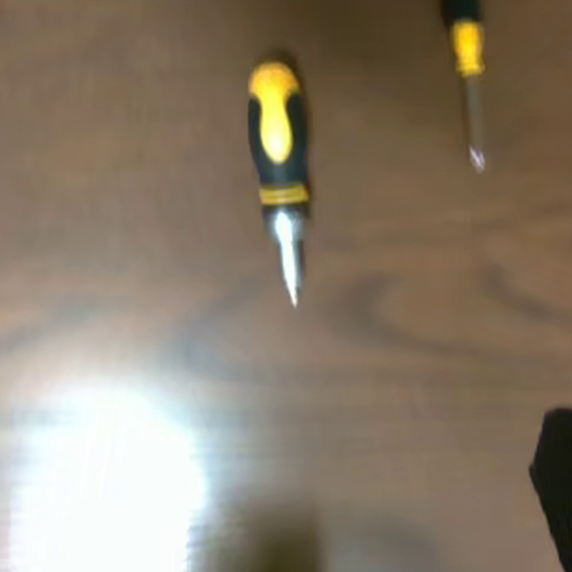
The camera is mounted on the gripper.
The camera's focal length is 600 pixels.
Operator: Work out how far the yellow-and-black screwdriver at [278, 132] is from the camera's viewpoint. (in metres) Roughly is fine. Tell me briefly.
Robot: The camera sees the yellow-and-black screwdriver at [278, 132] at a depth of 0.29 meters.
Operator: length the yellow-and-black screwdriver at [278, 132] please
(in metres) Roughly is fine. Tell me briefly.
Robot: Taking its longest dimension, the yellow-and-black screwdriver at [278, 132] measures about 0.10 meters.
